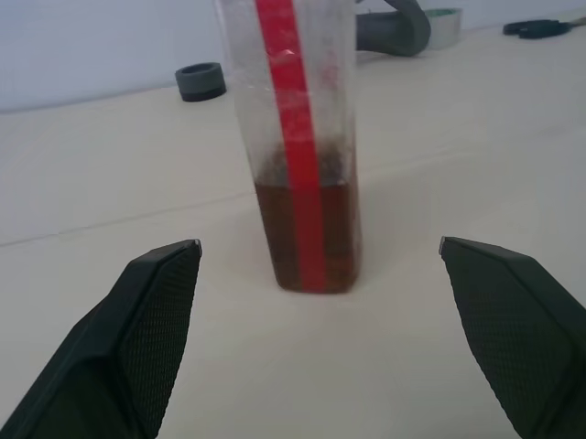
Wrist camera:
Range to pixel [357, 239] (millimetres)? 187
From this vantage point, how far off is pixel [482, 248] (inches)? 3.4
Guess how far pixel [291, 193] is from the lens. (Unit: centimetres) 15.4
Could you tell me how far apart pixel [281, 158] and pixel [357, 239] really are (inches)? 2.6
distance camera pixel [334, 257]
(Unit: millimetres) 170
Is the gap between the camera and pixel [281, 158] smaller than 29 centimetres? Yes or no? Yes.
